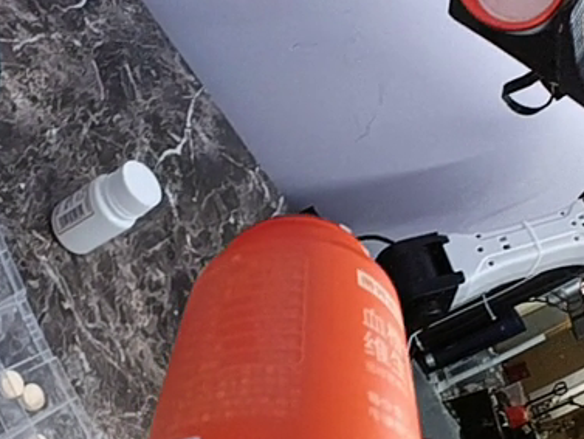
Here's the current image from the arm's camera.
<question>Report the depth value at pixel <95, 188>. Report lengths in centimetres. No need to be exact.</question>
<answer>approximately 27 centimetres</answer>
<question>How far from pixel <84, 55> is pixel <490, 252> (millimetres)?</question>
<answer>approximately 428 millimetres</answer>
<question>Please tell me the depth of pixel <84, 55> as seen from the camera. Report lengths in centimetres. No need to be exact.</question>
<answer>approximately 39 centimetres</answer>
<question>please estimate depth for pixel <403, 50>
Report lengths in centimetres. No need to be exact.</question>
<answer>approximately 65 centimetres</answer>
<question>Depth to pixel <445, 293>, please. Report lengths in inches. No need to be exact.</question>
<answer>approximately 20 inches</answer>
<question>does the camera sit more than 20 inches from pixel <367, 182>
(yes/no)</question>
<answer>yes</answer>
